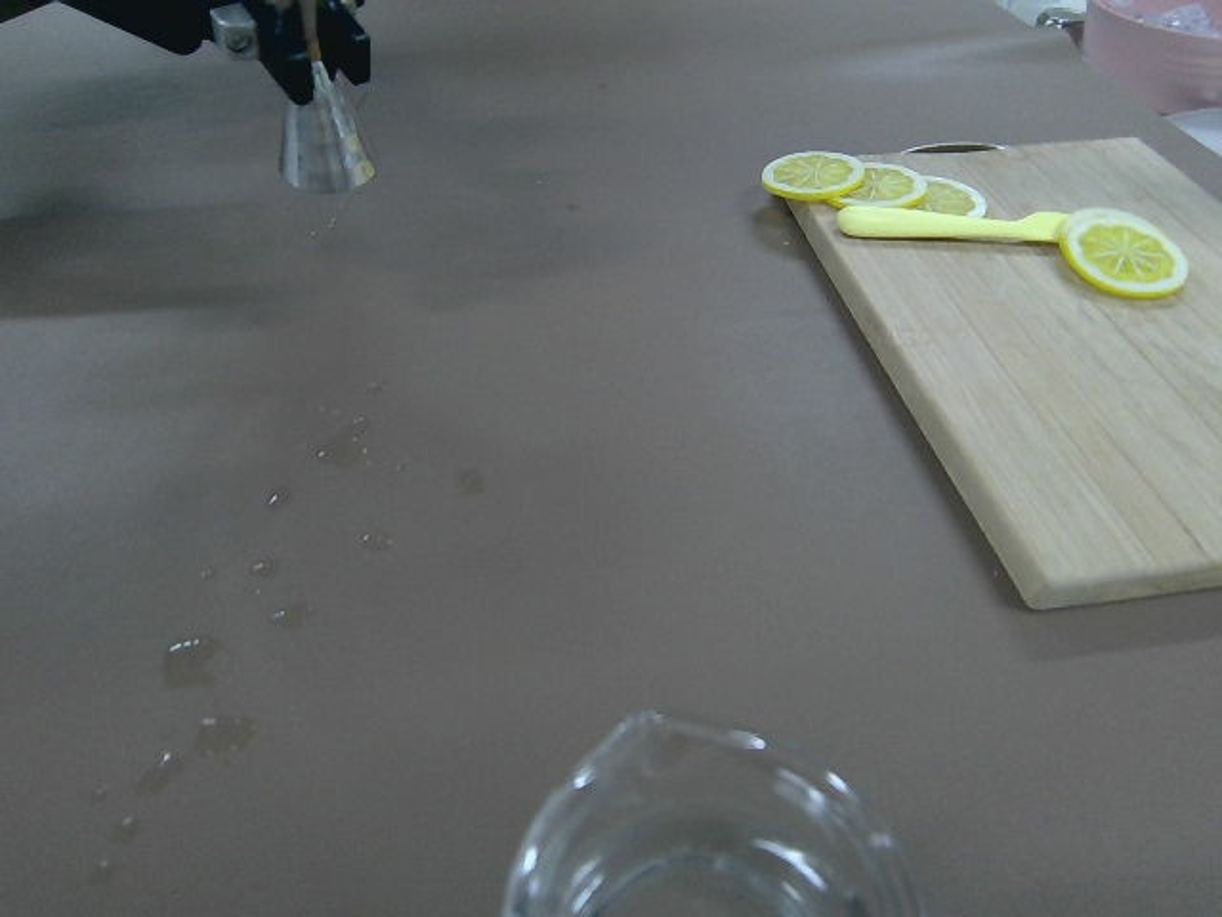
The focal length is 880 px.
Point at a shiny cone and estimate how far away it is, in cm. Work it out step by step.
Position in the image: (312, 138)
Opposite edges: (284, 143), (354, 119)
Span in the image = √((354 − 284)² + (143 − 119)²) = 74 px
Real span ≈ 3.0 cm
Depth = focal length × real span ÷ span in the image = 880 × 3.0 ÷ 74 = 35.7 cm
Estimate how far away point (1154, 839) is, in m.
0.258
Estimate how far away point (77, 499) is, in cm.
35.5
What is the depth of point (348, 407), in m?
0.396
